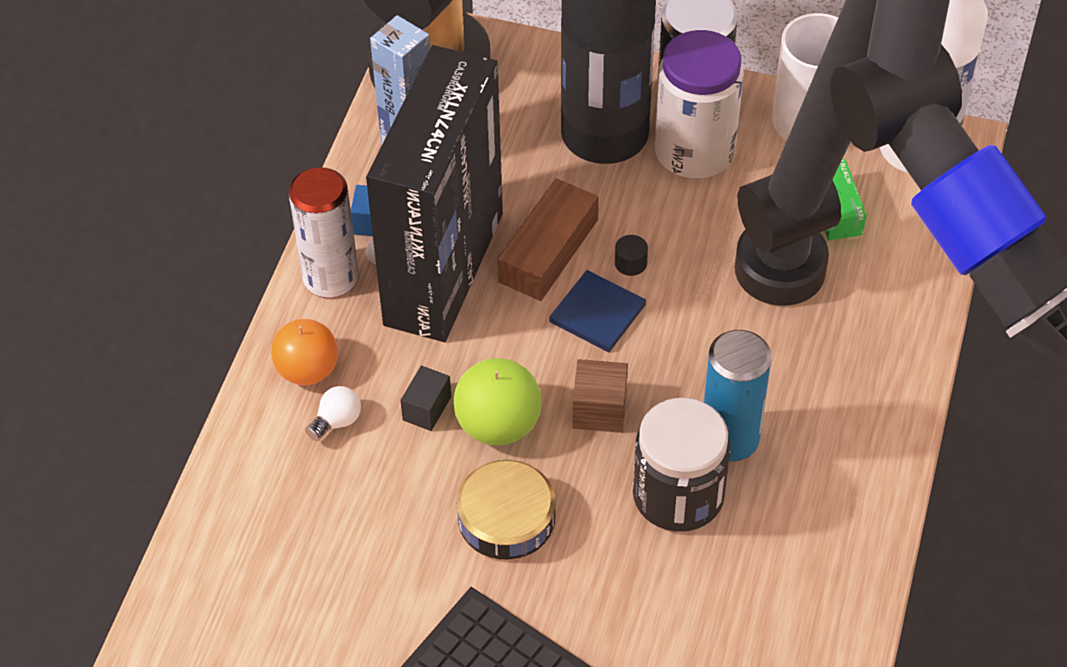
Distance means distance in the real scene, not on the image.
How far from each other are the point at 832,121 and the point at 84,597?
1462 millimetres

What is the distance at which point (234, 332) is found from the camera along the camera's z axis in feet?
9.944

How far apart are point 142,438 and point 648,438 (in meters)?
1.345

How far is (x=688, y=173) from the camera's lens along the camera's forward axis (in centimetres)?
203.0

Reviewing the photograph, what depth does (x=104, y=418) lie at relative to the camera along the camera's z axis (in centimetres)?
294.4

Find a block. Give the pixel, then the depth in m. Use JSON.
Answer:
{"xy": [426, 398], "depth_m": 1.851}

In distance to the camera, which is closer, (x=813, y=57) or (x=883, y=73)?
(x=883, y=73)

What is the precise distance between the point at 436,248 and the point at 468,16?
15.74 inches

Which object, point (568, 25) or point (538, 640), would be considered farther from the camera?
point (568, 25)

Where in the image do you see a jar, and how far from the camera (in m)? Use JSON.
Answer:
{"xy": [698, 103], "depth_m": 1.948}

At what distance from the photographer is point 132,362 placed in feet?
9.846

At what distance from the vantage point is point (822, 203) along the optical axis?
1.869 metres

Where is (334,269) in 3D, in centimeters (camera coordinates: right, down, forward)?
(-18.4, -5.9, 192.3)

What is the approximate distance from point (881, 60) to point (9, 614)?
168.5 cm

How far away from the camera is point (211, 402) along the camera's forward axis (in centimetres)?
295.9

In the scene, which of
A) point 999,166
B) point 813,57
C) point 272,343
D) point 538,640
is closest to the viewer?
point 999,166

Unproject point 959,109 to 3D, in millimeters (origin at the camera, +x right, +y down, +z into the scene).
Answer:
(308, -162, 1509)

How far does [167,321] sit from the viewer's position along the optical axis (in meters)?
3.044

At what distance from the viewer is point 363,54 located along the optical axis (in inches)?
132.04
